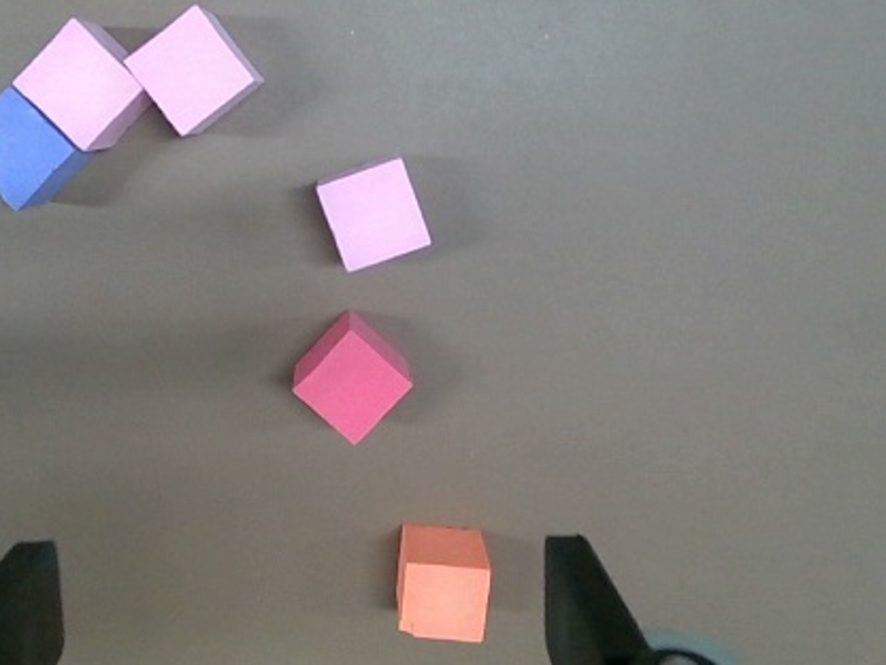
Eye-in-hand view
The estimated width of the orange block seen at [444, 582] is 7 centimeters.
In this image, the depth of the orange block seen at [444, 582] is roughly 59 centimeters.
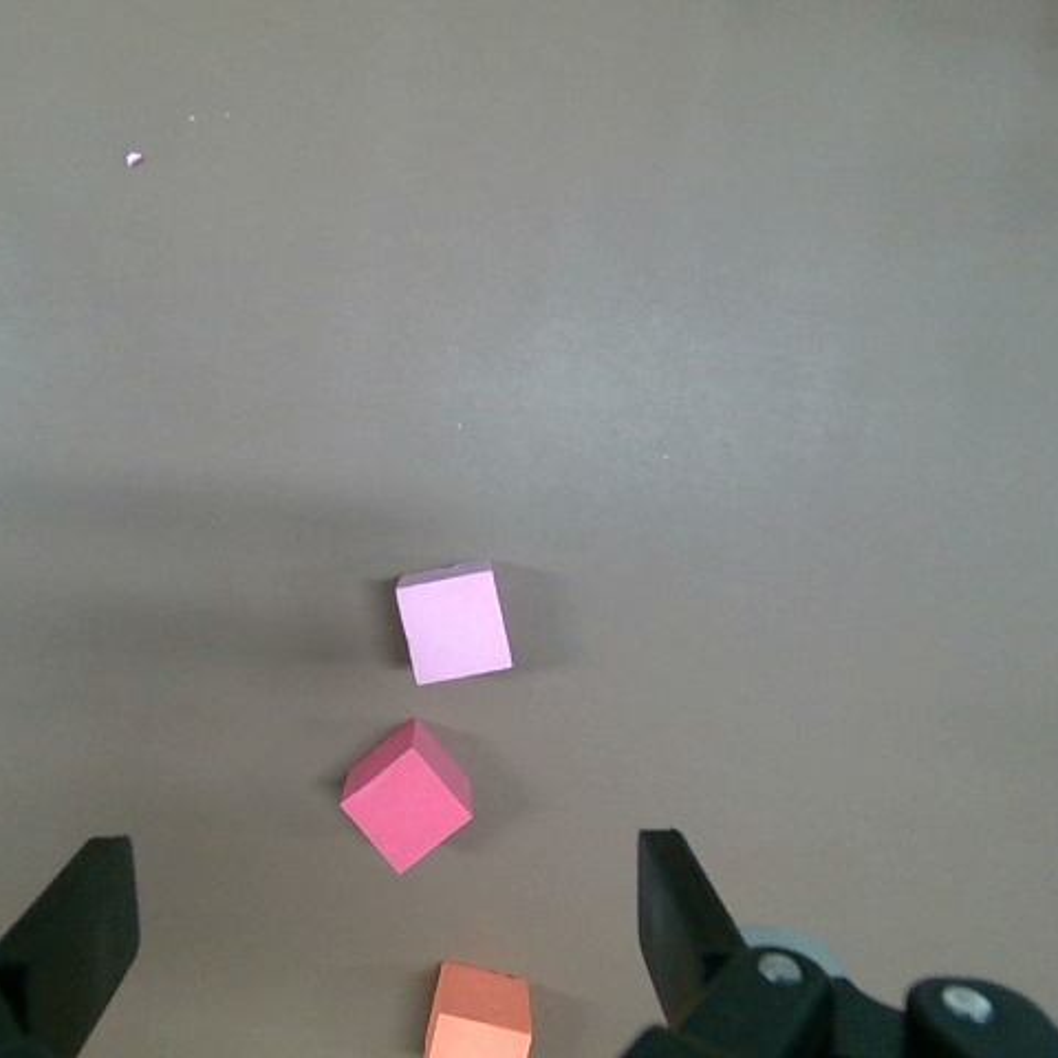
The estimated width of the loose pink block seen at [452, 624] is 6 centimeters.
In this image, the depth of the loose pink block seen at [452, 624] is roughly 51 centimeters.
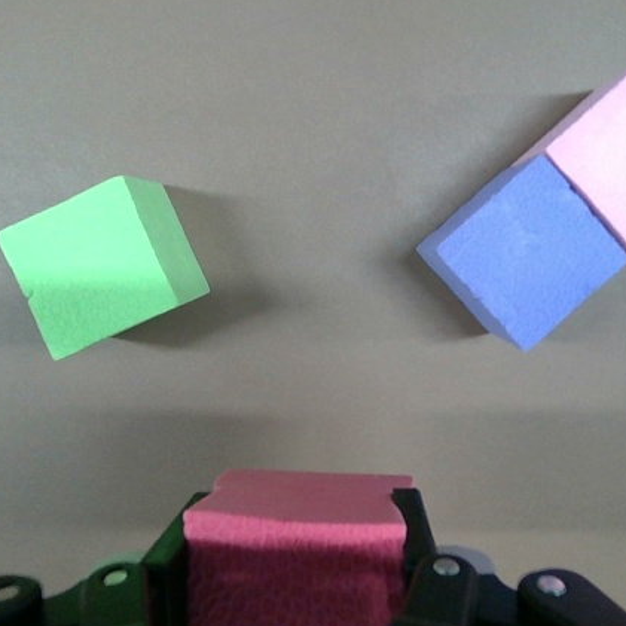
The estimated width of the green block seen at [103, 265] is 7 centimeters.
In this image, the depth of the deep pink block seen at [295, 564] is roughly 12 centimeters.
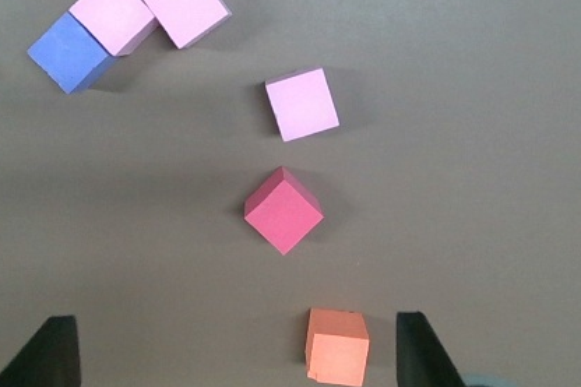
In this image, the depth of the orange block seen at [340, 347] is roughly 59 centimeters.
